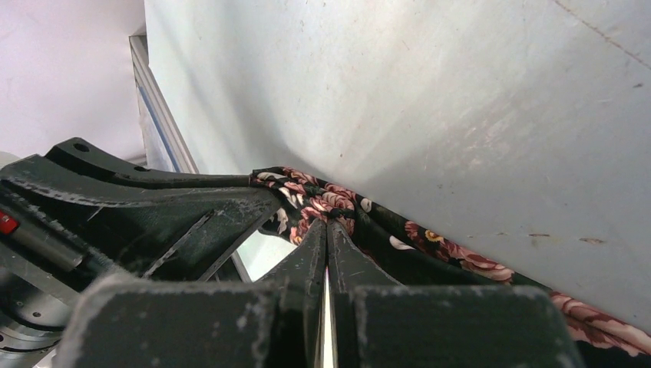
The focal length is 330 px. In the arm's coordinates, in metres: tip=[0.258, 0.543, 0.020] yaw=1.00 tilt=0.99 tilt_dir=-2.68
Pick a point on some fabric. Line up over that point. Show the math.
Fabric: at (419, 257)
Where the gripper would land: (344, 216)
Error right in the image ≈ 0.048 m
Error up in the image ≈ 0.008 m, ignoring height (the point only appears below the landing spot because of the viewpoint)
Image right, in the arm's axes = (cos(yaw), sin(yaw)) = (cos(1.00), sin(1.00)) = (0.540, 0.841)
Image up, in the arm's axes = (-sin(yaw), cos(yaw)) = (-0.841, 0.540)
Move = error right · image right + error up · image up = 0.048 · (0.540, 0.841) + 0.008 · (-0.841, 0.540) = (0.019, 0.045) m
Goal = tip + move = (0.258, 0.543) + (0.019, 0.045) = (0.277, 0.588) m
Length of the move = √(0.019² + 0.045²) = 0.049 m
Lined up already (within 0.02 m)? 0.049 ≥ 0.02, so no
